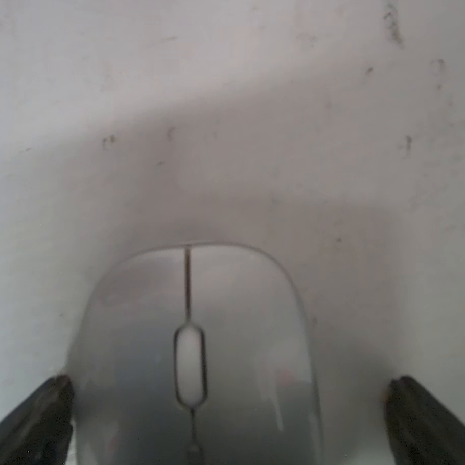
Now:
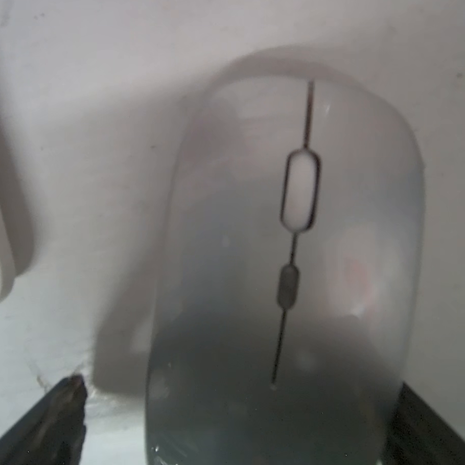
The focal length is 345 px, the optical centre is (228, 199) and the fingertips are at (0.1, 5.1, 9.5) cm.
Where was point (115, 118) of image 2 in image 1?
[24, 290]
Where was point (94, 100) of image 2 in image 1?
[3, 273]
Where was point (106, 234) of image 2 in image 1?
[17, 400]
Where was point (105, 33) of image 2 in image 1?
[12, 211]
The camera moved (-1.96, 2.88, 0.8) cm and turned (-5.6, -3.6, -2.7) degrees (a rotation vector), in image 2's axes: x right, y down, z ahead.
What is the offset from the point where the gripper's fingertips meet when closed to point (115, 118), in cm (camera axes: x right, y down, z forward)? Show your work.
Same point in image 1: (24, 290)
Lens distortion: small, but non-square pixels can throw off triangulation
Depth by eye ≈ 8.5 cm
Right of the camera = (x − centre x) × depth ÷ focal length = (115 − 228) × 8.5 ÷ 345 = -2.8 cm
Down from the camera = (y − centre y) × depth ÷ focal length = (118 − 199) × 8.5 ÷ 345 = -2.0 cm
Offset = (right, down, depth) − fingertips = (-2.8, -2.0, 8.5) − (0.1, 5.1, 9.5) = (-2.9, -7.1, -1.0) cm
Between the fingers? no
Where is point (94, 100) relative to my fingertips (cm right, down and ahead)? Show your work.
Same point in image 1: (3, 273)
Lens distortion: small, but non-square pixels can throw off triangulation
Depth by eye ≈ 8.5 cm
Right of the camera = (x − centre x) × depth ÷ focal length = (94 − 228) × 8.5 ÷ 345 = -3.3 cm
Down from the camera = (y − centre y) × depth ÷ focal length = (100 − 199) × 8.5 ÷ 345 = -2.4 cm
Offset = (right, down, depth) − fingertips = (-3.3, -2.4, 8.5) − (0.1, 5.1, 9.5) = (-3.4, -7.5, -1.0) cm
Between the fingers? no
